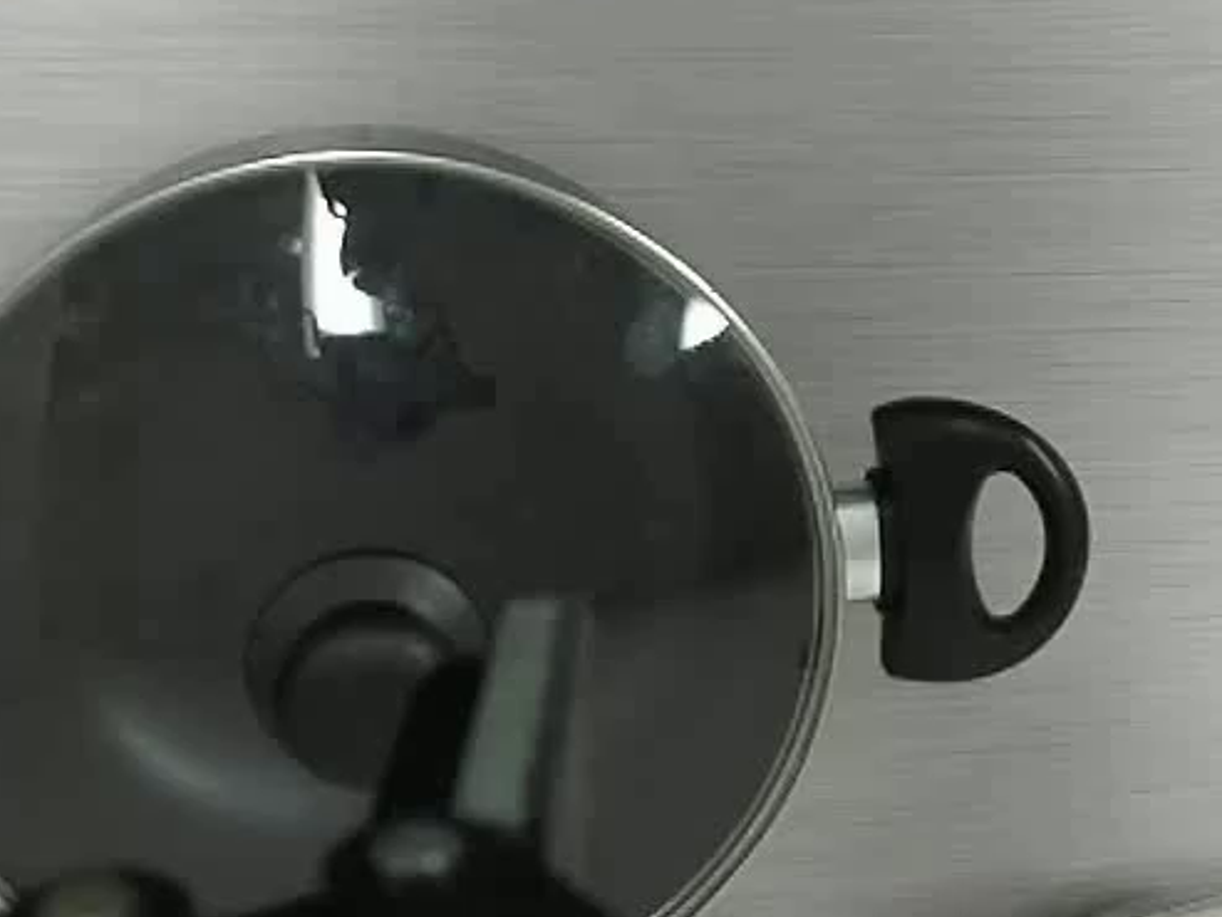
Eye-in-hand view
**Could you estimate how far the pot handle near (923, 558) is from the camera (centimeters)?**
Around 47.7 centimeters.

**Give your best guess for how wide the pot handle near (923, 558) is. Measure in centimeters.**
My estimate is 5.5 centimeters.

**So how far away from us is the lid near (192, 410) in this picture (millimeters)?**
Estimated at 471 millimeters.

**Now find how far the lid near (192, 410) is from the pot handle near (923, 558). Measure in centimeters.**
Roughly 19.4 centimeters in a straight line.

